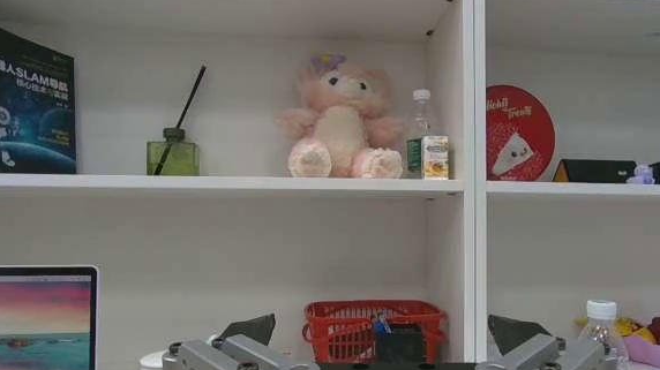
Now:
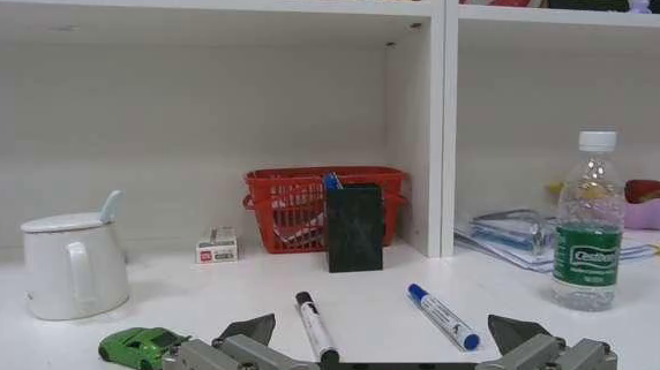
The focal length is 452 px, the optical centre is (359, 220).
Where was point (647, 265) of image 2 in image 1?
out of view
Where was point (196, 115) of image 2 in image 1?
[266, 255]
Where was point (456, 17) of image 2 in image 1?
[484, 191]
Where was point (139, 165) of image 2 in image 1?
[215, 295]
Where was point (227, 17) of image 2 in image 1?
[302, 191]
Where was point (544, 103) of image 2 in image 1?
[568, 245]
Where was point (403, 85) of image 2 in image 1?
[441, 236]
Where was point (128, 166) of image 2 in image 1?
[206, 296]
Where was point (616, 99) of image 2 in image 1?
[636, 242]
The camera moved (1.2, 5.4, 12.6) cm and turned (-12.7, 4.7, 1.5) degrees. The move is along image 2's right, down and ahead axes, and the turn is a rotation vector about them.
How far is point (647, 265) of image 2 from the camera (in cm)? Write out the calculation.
Match in image 1: out of view, so can't triangulate
Estimated depth ≈ 58.2 cm
